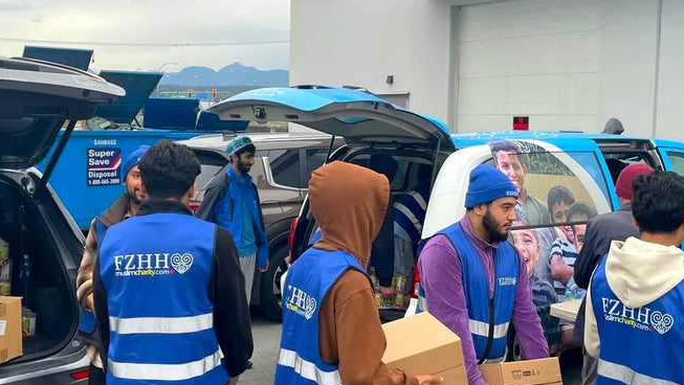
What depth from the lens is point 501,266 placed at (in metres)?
3.08

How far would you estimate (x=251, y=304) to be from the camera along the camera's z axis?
7.11m

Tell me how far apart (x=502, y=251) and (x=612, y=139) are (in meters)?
2.72

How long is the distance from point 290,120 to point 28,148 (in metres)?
1.52

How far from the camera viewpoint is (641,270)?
244cm

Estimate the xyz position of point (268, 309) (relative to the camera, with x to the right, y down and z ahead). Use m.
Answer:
(-0.68, 1.09, 7.03)

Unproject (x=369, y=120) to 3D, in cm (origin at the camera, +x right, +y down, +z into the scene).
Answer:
(17, -44, 453)

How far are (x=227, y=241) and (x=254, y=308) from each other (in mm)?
4650

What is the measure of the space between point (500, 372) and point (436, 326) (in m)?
0.39

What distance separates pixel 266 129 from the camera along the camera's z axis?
1947cm

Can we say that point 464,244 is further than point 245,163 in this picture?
No

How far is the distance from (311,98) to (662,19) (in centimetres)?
808

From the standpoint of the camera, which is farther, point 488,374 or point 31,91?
point 31,91

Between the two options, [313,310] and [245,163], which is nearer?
[313,310]

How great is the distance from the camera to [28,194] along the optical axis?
435 cm

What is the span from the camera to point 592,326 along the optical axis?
2811mm

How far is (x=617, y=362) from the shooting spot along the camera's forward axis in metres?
2.59

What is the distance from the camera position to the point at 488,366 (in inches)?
115

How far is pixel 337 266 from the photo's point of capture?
2389 mm

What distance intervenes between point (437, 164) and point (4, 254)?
262 cm

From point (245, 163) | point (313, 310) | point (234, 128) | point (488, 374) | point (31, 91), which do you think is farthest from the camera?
point (234, 128)

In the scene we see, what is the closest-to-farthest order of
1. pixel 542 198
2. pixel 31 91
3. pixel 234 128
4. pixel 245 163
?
1. pixel 31 91
2. pixel 542 198
3. pixel 245 163
4. pixel 234 128

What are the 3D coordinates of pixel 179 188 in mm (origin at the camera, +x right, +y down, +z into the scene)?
(-608, -14, 2821)
